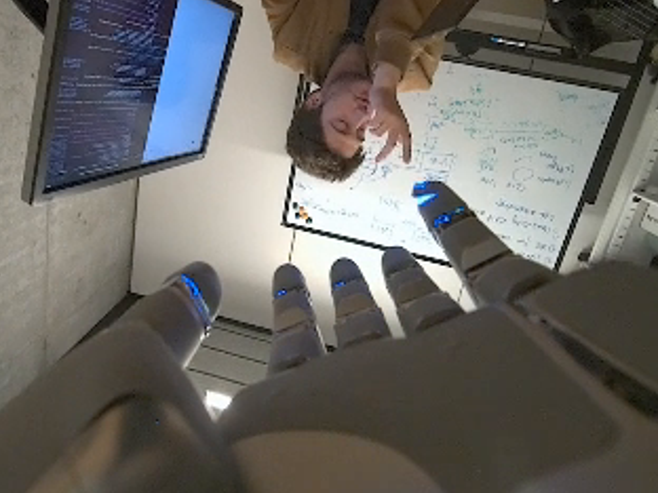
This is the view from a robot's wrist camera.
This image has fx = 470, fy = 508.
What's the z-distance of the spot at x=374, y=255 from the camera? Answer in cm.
241.3 cm
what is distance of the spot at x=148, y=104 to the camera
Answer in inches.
34.9 in
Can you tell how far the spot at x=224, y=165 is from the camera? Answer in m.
2.483 m
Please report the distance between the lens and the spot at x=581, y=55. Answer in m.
1.880 m
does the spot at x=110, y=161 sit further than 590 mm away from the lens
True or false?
true
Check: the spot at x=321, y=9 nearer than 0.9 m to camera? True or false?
false
